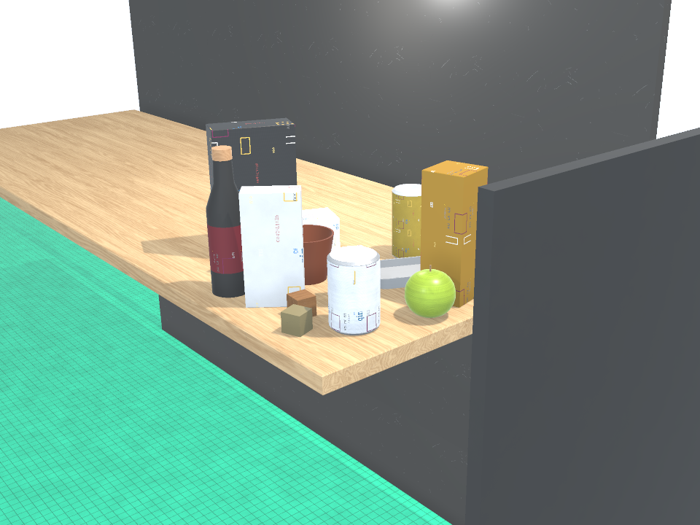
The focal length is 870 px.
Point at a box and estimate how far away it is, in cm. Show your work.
Location: (271, 243)
Opposite edges: (269, 186), (274, 306)
Size in the image = sqrt((274 - 269)**2 + (306 - 186)**2) = 120 px
True size ~ 18.4 cm
Depth = focal length * true size / size in the image = 870 * 18.4 / 120 = 133.4 cm
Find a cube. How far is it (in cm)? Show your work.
Location: (297, 320)
Opposite edges: (281, 320), (312, 320)
Size in the image = 312 - 281 = 31 px
True size ~ 4.4 cm
Depth = focal length * true size / size in the image = 870 * 4.4 / 31 = 123.5 cm
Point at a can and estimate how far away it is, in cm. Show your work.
Location: (406, 220)
Opposite edges: (406, 184), (406, 257)
Size in the image = 257 - 184 = 73 px
True size ~ 12.4 cm
Depth = focal length * true size / size in the image = 870 * 12.4 / 73 = 147.8 cm
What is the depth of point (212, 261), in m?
1.34
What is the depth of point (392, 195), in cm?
146.8
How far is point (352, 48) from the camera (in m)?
1.96
